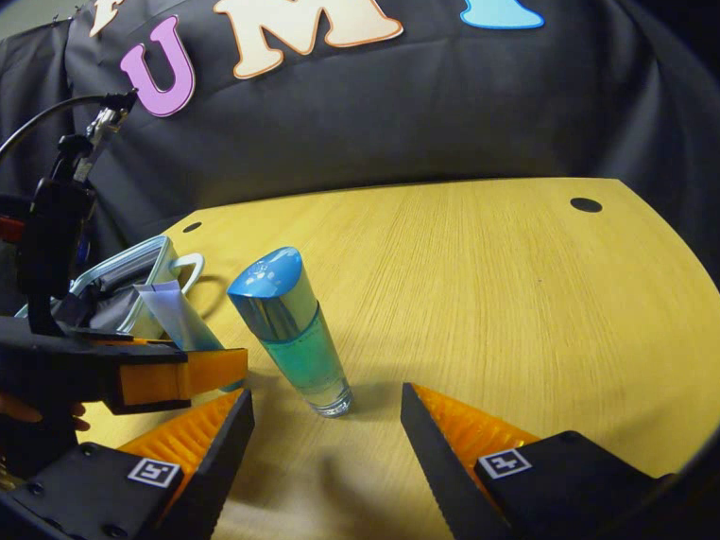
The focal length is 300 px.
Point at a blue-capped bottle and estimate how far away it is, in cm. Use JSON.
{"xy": [271, 316], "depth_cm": 13.3}
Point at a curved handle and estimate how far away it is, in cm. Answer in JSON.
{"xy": [192, 259], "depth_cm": 44.0}
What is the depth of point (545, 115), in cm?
38.7
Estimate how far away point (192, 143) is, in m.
0.72
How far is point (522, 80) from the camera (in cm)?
36.2
